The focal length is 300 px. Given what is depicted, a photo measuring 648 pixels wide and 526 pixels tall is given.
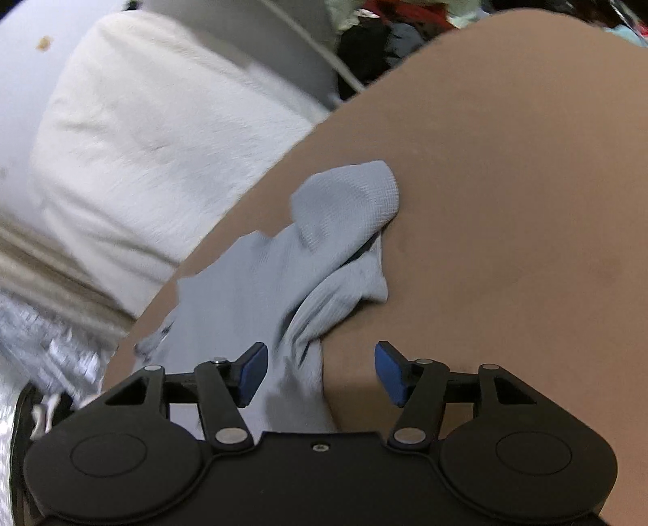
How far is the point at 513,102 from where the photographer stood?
17.0 centimetres

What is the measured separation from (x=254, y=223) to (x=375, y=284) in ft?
0.734

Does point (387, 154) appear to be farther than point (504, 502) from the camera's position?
Yes

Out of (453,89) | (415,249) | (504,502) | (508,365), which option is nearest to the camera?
(504,502)

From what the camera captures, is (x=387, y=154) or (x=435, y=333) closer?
(x=435, y=333)

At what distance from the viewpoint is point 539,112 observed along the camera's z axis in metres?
0.150

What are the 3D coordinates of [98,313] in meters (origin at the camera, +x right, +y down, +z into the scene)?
(-0.958, 0.155, 1.031)

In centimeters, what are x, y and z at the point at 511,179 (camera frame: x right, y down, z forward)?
(12.0, -6.2, 15.3)

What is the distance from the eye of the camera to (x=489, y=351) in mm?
126

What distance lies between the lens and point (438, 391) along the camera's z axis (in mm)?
74

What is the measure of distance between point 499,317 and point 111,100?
2.526ft

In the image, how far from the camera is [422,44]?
473 mm

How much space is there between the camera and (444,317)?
0.497 feet

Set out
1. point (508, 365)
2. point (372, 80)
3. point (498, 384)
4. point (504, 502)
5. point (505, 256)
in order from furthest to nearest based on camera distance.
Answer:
point (372, 80)
point (505, 256)
point (508, 365)
point (498, 384)
point (504, 502)

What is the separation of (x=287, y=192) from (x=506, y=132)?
247 millimetres

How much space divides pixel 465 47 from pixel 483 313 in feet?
1.042

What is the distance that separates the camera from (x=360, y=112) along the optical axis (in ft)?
1.047

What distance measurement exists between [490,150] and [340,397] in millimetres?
195

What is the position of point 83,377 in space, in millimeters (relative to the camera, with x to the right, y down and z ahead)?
(-1010, 428, 926)

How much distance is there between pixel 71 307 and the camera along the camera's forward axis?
92.6 centimetres

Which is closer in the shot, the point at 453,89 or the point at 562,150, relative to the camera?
the point at 562,150

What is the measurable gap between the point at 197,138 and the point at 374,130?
438 mm

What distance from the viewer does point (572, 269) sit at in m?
0.109
